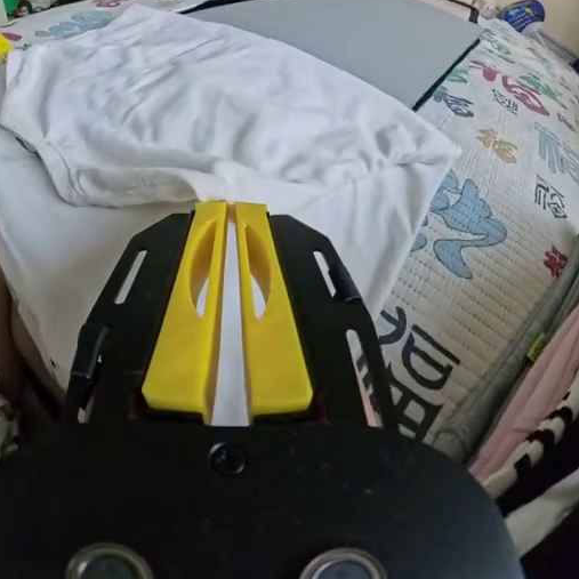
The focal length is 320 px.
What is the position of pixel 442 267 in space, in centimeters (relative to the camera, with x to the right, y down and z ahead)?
(16.8, -1.7, 33.8)

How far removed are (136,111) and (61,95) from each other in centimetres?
13.2

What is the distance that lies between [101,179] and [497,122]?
0.703 metres

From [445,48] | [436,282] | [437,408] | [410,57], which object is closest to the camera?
[437,408]

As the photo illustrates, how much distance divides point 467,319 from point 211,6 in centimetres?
94.5

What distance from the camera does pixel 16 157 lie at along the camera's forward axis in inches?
10.80

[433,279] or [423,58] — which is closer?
[433,279]

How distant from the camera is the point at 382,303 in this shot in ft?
0.993

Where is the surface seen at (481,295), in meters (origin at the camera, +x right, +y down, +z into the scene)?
(0.212, 0.016, 0.331)

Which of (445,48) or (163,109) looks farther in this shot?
(445,48)

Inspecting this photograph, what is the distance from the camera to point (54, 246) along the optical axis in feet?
0.801

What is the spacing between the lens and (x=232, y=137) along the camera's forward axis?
32.3 centimetres

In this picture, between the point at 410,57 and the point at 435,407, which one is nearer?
the point at 435,407

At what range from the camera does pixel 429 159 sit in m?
0.400

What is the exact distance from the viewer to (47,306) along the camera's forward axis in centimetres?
22.3

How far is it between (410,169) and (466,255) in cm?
13.0

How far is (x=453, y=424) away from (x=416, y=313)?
109mm

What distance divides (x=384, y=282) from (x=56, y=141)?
0.404m

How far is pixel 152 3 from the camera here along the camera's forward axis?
609 mm

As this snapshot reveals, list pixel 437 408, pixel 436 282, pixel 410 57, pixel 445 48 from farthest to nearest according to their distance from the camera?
pixel 445 48 > pixel 410 57 > pixel 436 282 > pixel 437 408

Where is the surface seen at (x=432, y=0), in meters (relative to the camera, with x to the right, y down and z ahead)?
(0.908, -1.517, 1.241)

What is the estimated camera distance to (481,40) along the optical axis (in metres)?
0.953

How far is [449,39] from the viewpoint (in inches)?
30.91
